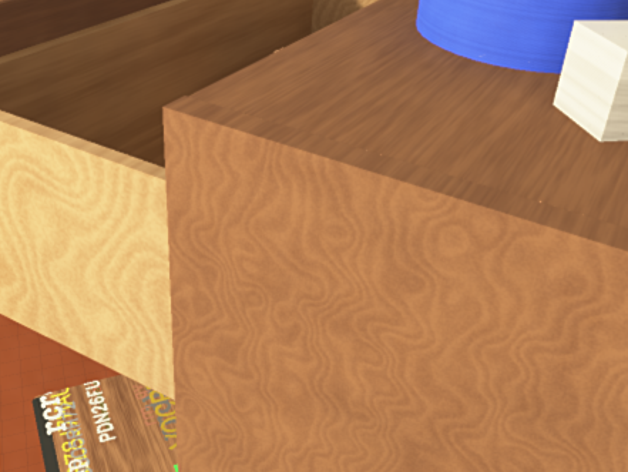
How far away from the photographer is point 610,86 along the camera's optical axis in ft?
0.783

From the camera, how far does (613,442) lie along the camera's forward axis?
0.218 meters

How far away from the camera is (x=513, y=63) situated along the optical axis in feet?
0.986

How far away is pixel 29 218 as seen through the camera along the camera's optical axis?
0.345 m

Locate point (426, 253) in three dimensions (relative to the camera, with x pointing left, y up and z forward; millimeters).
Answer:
(-34, -5, 219)

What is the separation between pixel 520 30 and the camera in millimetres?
293

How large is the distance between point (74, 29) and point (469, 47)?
9.53 inches

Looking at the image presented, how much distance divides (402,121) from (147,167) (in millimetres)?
110

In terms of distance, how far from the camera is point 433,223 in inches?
8.40

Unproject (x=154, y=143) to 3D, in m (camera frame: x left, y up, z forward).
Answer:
(0.113, 0.066, 0.517)

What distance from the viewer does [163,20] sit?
0.482m

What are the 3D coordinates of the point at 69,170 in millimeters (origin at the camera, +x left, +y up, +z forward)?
(106, 28, 315)

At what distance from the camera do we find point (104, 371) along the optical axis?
0.838 meters

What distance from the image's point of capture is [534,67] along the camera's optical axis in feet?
0.982
